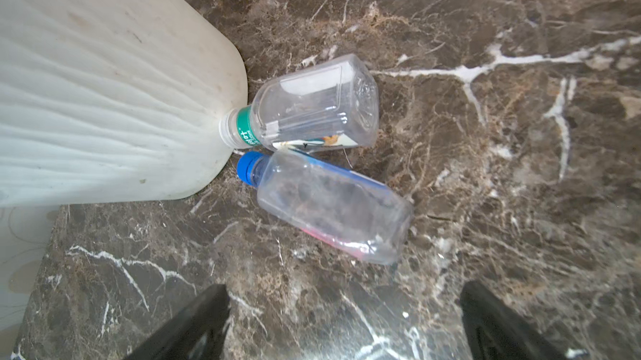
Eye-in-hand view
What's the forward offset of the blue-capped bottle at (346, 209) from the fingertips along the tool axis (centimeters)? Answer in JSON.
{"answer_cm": 7.2}
